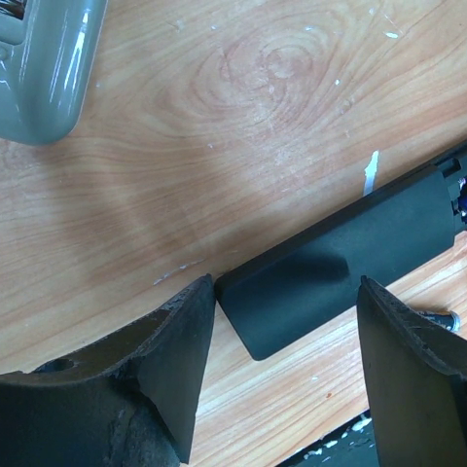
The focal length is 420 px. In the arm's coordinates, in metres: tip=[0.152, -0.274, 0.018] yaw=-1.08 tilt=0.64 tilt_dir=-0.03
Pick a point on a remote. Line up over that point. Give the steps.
Remote: at (337, 253)
Going straight down, the gripper lands at: (283, 284)
Offset right in the picture: about 0.021 m
Offset up in the picture: about 0.010 m
Picture right, in the arm's axes = (cos(yaw), sin(yaw)) = (cos(-1.08), sin(-1.08)) = (0.471, -0.882)
Picture up, in the arm's axes = (-sin(yaw), cos(yaw)) = (0.882, 0.471)
Move = offset right * picture right + offset up * picture up = 0.021 * (0.471, -0.882) + 0.010 * (0.882, 0.471) = (0.019, -0.014) m
Target = tip + move = (0.152, -0.274) + (0.019, -0.014) = (0.171, -0.288) m
Length of the move = sqrt(0.019^2 + (-0.014)^2) = 0.024 m
Lined up to begin with (within 0.02 m)? 0.024 >= 0.02, so no
